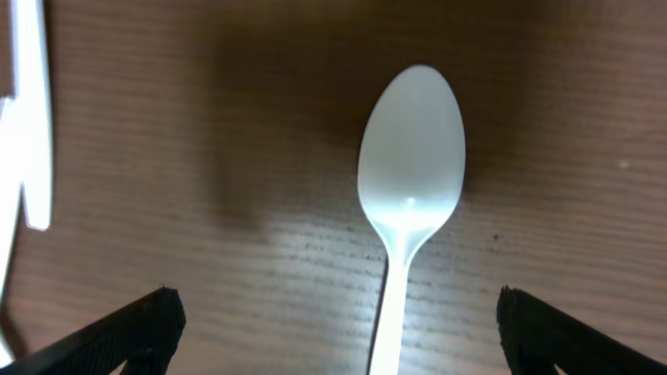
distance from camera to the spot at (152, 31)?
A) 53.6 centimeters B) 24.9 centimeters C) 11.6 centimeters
C
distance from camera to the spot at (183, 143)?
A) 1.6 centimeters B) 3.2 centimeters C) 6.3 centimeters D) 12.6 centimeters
D
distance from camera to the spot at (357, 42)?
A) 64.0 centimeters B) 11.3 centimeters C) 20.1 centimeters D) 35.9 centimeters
B
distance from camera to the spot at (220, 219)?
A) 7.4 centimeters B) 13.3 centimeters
B
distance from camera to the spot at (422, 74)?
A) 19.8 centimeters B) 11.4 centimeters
B
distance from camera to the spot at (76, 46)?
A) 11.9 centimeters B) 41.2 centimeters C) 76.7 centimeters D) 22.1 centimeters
A
